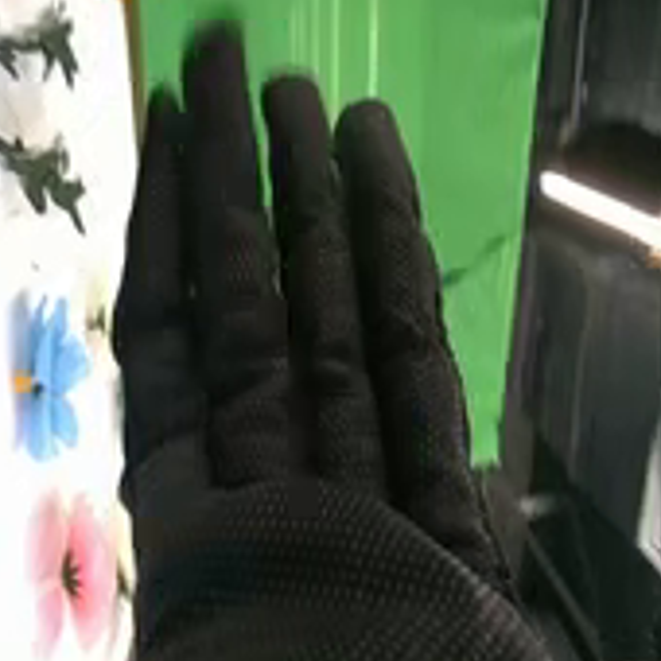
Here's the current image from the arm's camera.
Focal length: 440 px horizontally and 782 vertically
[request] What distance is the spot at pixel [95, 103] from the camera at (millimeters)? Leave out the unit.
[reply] 325
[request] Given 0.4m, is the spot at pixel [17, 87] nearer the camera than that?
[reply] yes
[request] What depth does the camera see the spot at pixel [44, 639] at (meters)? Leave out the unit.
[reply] 0.228
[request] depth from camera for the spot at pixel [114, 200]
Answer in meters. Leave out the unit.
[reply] 0.361
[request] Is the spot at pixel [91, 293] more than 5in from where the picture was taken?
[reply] yes
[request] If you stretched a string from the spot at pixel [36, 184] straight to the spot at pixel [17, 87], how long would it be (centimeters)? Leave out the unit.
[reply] 3.2
